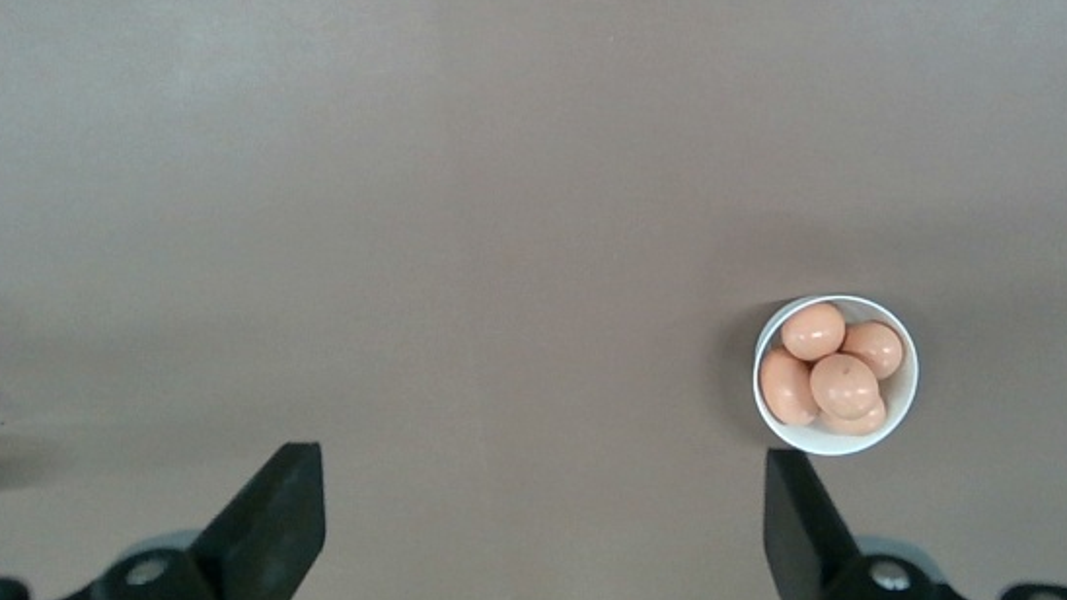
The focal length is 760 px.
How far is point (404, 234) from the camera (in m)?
0.56
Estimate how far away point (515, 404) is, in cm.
57.8
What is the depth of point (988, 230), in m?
0.57
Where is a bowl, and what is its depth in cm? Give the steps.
Location: (810, 439)
Opposite edges: (835, 295), (835, 454)
Apparent size = 454 − 295 = 159 px
Physical size ≈ 11.4 cm
Depth = focal length × physical size ÷ apparent size = 760 × 11.4 ÷ 159 = 54.5 cm
